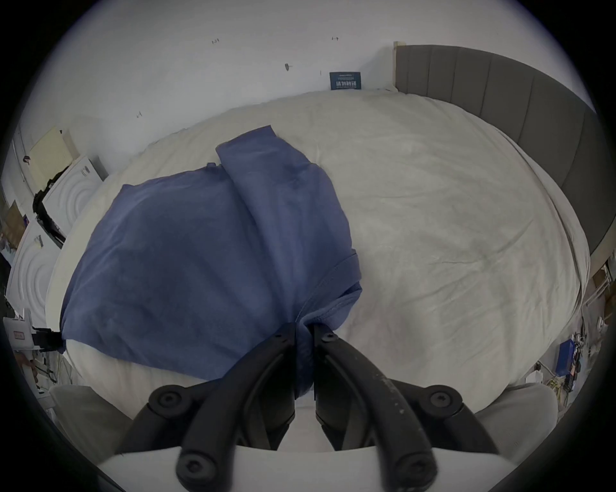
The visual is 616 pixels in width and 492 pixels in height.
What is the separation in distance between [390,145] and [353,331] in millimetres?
279

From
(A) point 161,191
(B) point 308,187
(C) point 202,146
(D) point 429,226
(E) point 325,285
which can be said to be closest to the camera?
(E) point 325,285

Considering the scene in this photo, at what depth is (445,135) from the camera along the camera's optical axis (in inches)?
10.45

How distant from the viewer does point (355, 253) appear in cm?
14.8

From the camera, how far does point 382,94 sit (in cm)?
54.1

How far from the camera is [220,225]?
0.185 meters

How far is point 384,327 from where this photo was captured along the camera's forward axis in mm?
116

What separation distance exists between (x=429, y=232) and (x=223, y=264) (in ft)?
0.665

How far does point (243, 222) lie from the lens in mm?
184

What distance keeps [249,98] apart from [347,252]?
1.090 metres

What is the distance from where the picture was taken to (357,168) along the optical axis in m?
0.218

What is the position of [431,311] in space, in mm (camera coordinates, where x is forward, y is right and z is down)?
(115, 96, 50)

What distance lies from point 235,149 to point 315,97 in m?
0.587

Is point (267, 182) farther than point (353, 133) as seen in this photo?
No

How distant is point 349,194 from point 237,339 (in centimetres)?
17.7

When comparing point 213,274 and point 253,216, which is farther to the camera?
point 253,216

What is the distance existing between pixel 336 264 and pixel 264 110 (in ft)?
2.155

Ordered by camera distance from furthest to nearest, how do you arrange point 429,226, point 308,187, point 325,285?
point 308,187 → point 429,226 → point 325,285

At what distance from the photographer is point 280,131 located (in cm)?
33.2

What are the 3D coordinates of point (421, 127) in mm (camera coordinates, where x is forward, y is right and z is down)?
(288, 244, -257)

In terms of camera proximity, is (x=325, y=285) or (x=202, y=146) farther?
(x=202, y=146)

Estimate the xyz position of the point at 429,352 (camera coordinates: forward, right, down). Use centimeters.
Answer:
(9.9, 8.9, 7.8)

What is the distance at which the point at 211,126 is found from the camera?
528 mm
